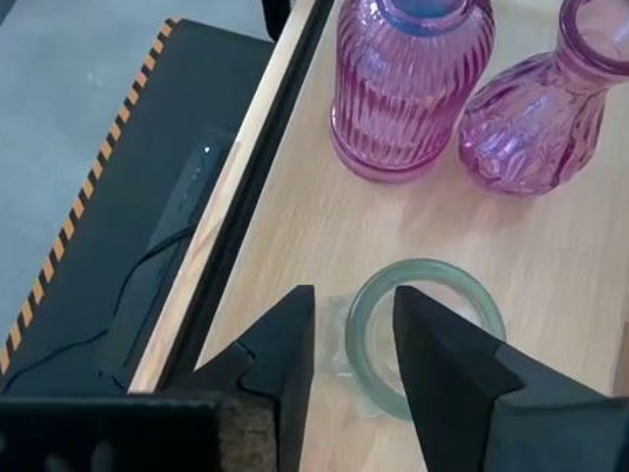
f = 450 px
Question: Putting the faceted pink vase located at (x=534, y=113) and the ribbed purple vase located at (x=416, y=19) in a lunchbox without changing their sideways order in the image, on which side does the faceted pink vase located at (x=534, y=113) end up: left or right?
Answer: Right.

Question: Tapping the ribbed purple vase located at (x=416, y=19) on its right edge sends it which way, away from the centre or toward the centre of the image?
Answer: Toward the centre.

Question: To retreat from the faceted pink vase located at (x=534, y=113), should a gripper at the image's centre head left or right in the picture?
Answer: Left.

